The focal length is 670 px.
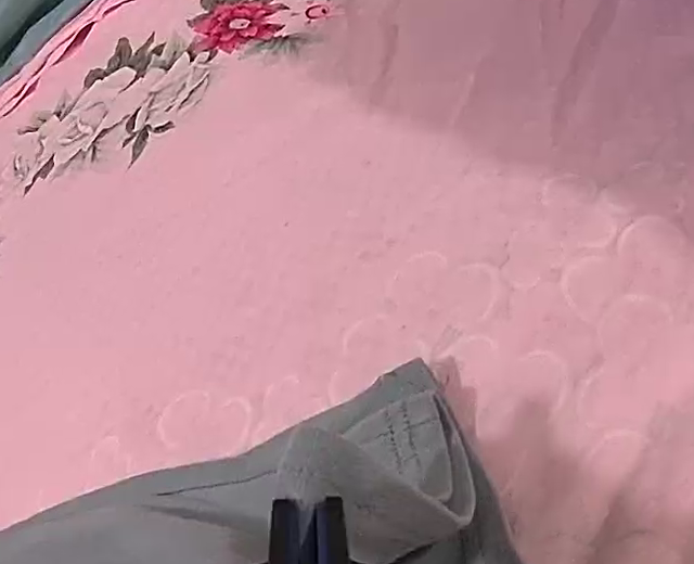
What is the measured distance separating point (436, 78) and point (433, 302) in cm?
14.6

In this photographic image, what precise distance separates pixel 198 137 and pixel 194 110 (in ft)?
0.115

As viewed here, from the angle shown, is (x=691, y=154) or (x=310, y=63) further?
(x=310, y=63)

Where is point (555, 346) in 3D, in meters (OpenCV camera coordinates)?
(0.063, 0.019, 0.194)

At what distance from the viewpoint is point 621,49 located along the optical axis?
0.906 ft

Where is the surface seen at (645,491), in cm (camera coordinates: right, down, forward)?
(7.4, 5.0, 14.6)

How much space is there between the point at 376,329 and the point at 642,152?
12.0cm

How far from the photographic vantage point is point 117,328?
1.003 ft

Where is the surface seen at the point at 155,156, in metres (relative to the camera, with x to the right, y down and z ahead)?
(-0.116, -0.079, 0.395)

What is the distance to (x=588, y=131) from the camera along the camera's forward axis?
252mm

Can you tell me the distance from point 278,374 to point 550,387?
100 millimetres

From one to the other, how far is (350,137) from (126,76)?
264mm

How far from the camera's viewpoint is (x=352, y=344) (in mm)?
234

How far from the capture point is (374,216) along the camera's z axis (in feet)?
0.901

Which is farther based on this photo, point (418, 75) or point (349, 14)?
point (349, 14)

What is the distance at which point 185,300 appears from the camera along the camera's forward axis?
0.963 feet

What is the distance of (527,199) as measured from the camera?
0.797 feet

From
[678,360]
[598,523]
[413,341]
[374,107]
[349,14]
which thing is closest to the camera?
[598,523]

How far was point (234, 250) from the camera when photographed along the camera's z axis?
30.2 centimetres

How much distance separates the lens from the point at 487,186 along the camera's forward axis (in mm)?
258

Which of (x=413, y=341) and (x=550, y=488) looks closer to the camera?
(x=550, y=488)

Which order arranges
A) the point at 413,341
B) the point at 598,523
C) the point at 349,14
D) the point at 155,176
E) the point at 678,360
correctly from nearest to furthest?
the point at 598,523 < the point at 678,360 < the point at 413,341 < the point at 155,176 < the point at 349,14

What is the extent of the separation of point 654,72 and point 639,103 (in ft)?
0.073
